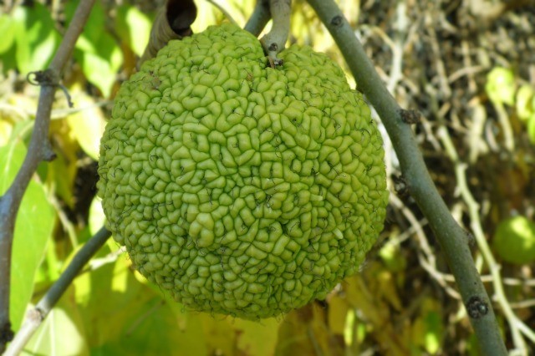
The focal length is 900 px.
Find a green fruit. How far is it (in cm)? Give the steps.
Pixel: (241, 175)
Opposite edges: (125, 83), (359, 266)
Size in the image = √((359 − 125)² + (266 − 83)²) = 297 px
Physical size ≈ 11.9 cm
Depth = focal length × physical size / size in the image = 900 × 11.9 / 297 = 36.1 cm
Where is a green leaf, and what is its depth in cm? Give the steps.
Pixel: (87, 124)
Opposite edges: (81, 92), (94, 160)
Size in the image = √((94 − 81)² + (160 − 92)²) = 69 px
Physical size ≈ 3.9 cm
Depth = focal length × physical size / size in the image = 900 × 3.9 / 69 = 50.9 cm
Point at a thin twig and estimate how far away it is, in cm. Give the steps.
Pixel: (483, 241)
Opposite edges: (441, 126), (523, 353)
Size in the image = √((523 − 441)² + (353 − 126)²) = 241 px
Physical size ≈ 16.1 cm
Depth = focal length × physical size / size in the image = 900 × 16.1 / 241 = 60.1 cm
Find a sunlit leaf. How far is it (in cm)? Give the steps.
Pixel: (103, 63)
Opposite edges: (103, 95), (106, 33)
Size in the image = √((106 − 103)² + (95 − 33)²) = 62 px
Physical size ≈ 3.8 cm
Depth = focal length × physical size / size in the image = 900 × 3.8 / 62 = 55.2 cm
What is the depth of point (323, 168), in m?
0.361
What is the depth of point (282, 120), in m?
0.356
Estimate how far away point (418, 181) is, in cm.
37.5
